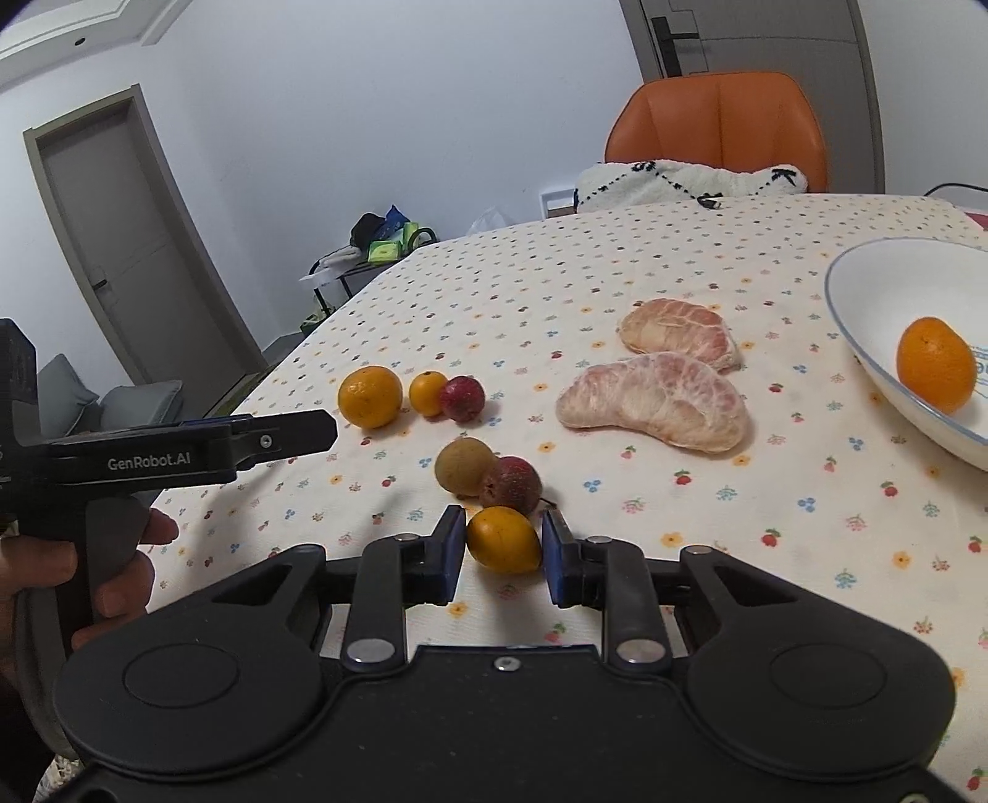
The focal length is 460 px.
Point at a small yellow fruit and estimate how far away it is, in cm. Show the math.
Pixel: (502, 542)
Endpoints: (503, 507), (503, 572)
Size in pixels = 572 − 507 = 65 px
Real size ≈ 1.9 cm
Depth = focal length × real size ÷ size in pixels = 460 × 1.9 ÷ 65 = 13.4 cm
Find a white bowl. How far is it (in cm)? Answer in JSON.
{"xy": [880, 285], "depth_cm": 19.6}
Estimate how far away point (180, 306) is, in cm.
213.6
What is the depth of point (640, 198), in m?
0.783
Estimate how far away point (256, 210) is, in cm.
209.7
